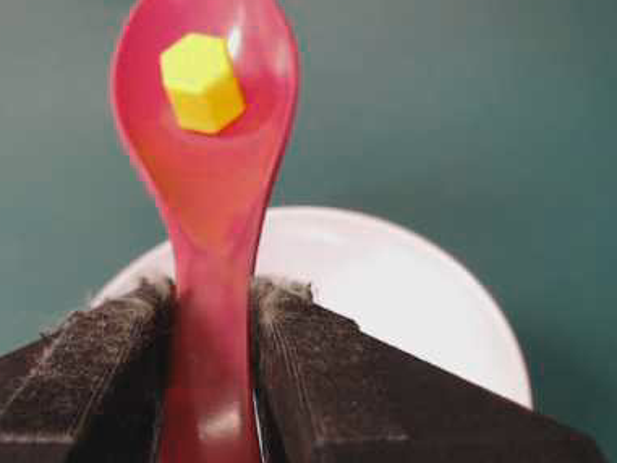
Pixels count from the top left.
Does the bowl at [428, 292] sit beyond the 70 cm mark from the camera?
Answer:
no
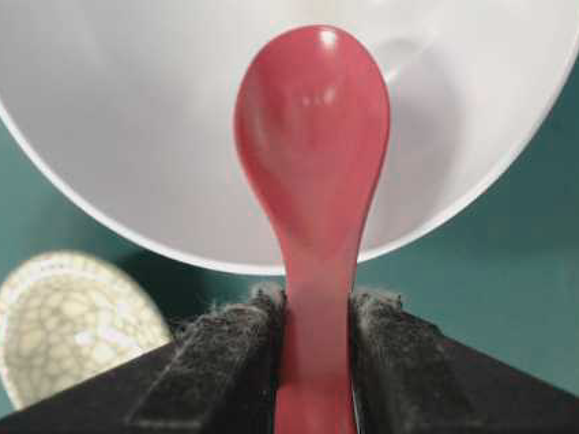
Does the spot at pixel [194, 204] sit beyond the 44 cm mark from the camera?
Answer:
no
